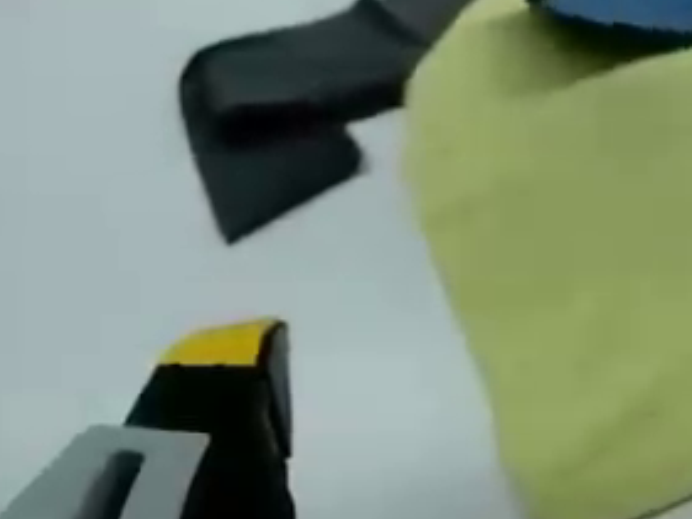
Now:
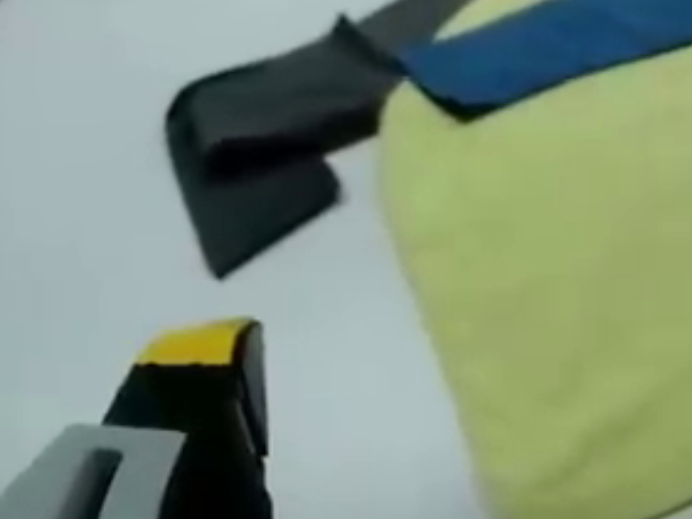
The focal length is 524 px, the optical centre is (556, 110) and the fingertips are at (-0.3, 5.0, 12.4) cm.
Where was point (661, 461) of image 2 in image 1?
[677, 450]
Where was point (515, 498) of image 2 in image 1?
[535, 480]
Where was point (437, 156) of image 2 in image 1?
[460, 132]
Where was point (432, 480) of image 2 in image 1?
[454, 457]
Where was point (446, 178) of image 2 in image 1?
[469, 155]
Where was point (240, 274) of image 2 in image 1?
[254, 238]
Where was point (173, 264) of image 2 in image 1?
[184, 227]
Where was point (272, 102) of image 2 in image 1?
[292, 69]
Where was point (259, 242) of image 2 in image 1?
[276, 207]
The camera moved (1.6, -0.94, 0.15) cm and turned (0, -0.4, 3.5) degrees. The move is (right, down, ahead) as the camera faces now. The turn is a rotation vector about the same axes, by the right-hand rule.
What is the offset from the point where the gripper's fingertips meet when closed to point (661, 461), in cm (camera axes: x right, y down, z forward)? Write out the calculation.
In image 1: (677, 450)
Lens distortion: too large to triangulate
Estimated depth ≈ 15.4 cm
Right of the camera ≈ 3.7 cm
Down from the camera ≈ 12.6 cm
From the fingertips = (right, down, depth) - fingertips = (3.7, 12.6, 15.4) - (-0.3, 5.0, 12.4) = (4.0, 7.6, 3.0) cm
Between the fingers? no
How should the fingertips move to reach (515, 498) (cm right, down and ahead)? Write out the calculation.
In image 1: (535, 480)
Lens distortion: too large to triangulate
Estimated depth ≈ 14.7 cm
Right of the camera ≈ -1.4 cm
Down from the camera ≈ 13.7 cm
From the fingertips = (right, down, depth) - fingertips = (-1.4, 13.7, 14.7) - (-0.3, 5.0, 12.4) = (-1.1, 8.7, 2.3) cm
Between the fingers? no
